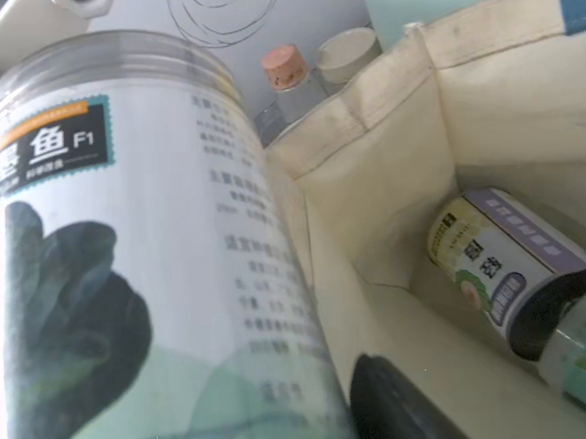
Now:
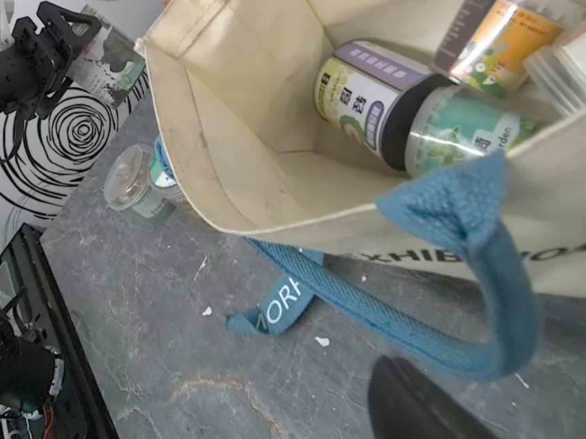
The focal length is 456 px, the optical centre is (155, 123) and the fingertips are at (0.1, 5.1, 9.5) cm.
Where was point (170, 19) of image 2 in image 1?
[297, 137]
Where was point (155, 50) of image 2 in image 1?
[274, 165]
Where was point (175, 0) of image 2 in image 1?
[308, 114]
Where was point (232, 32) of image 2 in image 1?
[362, 162]
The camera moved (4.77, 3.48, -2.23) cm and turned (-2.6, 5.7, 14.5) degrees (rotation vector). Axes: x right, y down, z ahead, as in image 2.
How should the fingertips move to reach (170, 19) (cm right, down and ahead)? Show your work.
In image 1: (297, 137)
Lens distortion: small
Corrected for the turn = (297, 137) rotated by (2.6, -5.7, -14.5) degrees = (246, 87)
Shift in x = 246 - 170 = 76 px
Pixels from centre = 246 - 155 = 91 px
Depth = (focal length * move right - pixels from centre * move ahead) / shift = (456 * 4.77 - 91 * (-2.23)) / 76 = (2175.12 - (-202.93)) / 76 = 2378.05 / 76 = 31.3 cm
Right of the camera ~ 1.0 cm
Down from the camera ~ -6.7 cm
Offset = (right, down, depth) - fingertips = (1.0, -6.7, 31.3) - (0.1, 5.1, 9.5) = (0.9, -11.8, 21.8) cm
Between the fingers? no
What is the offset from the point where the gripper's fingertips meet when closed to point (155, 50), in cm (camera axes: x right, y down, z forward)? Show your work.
In image 1: (274, 165)
Lens distortion: small
Corrected for the turn = (274, 165) rotated by (2.6, -5.7, -14.5) degrees = (231, 119)
Shift in x = 231 - 155 = 76 px
Pixels from centre = 231 - 155 = 76 px
Depth = (focal length * move right - pixels from centre * move ahead) / shift = (456 * 4.77 - 76 * (-2.23)) / 76 = (2175.12 - (-169.48)) / 76 = 2344.6 / 76 = 30.8 cm
Right of the camera ~ 0.0 cm
Down from the camera ~ -4.6 cm
Offset = (right, down, depth) - fingertips = (0.0, -4.6, 30.8) - (0.1, 5.1, 9.5) = (-0.1, -9.7, 21.3) cm
Between the fingers? no
